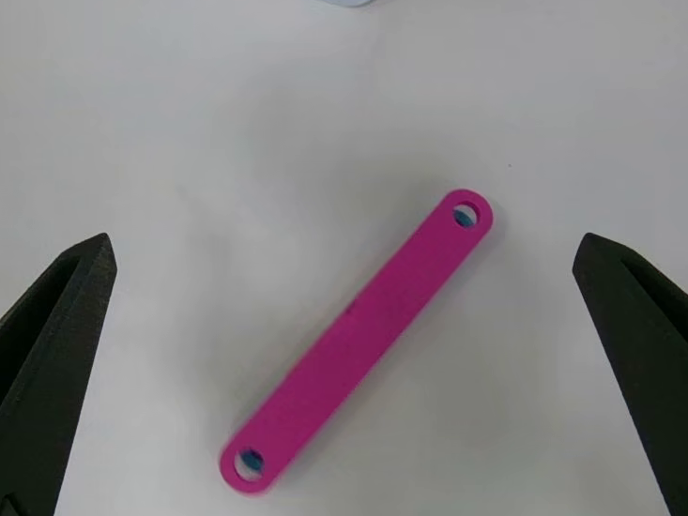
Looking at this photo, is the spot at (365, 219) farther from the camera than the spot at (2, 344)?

yes

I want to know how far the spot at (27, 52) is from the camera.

I'd say 234 mm.

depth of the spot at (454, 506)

Its depth is about 209 mm.

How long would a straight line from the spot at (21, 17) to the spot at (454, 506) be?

Estimated: 247 mm.

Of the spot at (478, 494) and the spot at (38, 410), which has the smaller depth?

The spot at (38, 410) sits closer.

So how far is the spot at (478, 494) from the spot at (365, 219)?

Somewhere around 106 mm.

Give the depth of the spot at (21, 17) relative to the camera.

Close to 237 mm.

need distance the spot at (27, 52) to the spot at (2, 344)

I'd say 186 mm.

